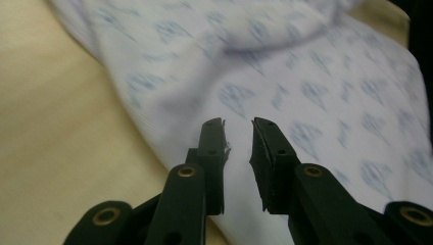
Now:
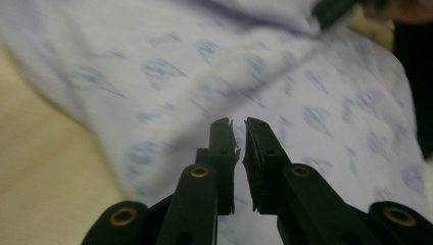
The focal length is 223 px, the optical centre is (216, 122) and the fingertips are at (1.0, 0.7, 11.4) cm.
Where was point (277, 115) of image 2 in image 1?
[274, 83]
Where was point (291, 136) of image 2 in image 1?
[286, 102]
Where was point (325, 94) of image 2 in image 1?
[326, 73]
